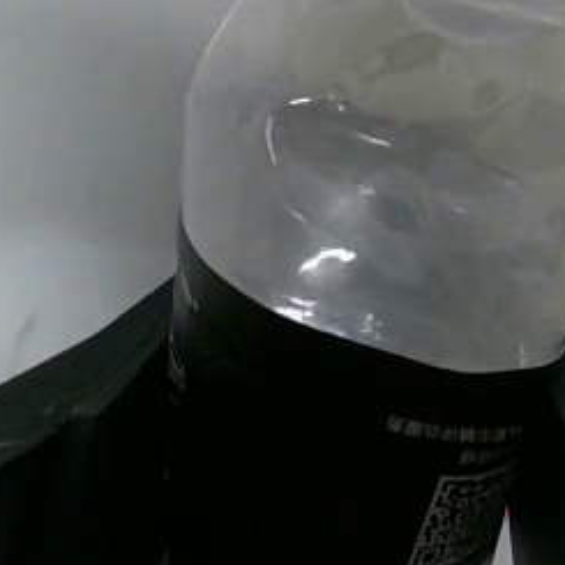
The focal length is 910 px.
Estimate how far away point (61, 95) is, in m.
0.142
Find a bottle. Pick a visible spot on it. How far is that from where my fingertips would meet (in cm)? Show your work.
Where the fingertips would meet: at (357, 294), depth ≈ 14.9 cm
Bottle: at (386, 321), depth ≈ 9.8 cm
Ahead = object depth − fingertip depth = 9.8 − 14.9 = -5.1 cm
Right of the fingertips ≈ 0.5 cm
Down from the fingertips ≈ -0.3 cm
Total distance = √(ahead² + right² + down²) = √((-5.1)² + 0.5² + (-0.3)²) = 5.1 cm
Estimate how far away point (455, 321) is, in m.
0.101
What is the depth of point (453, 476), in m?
0.104
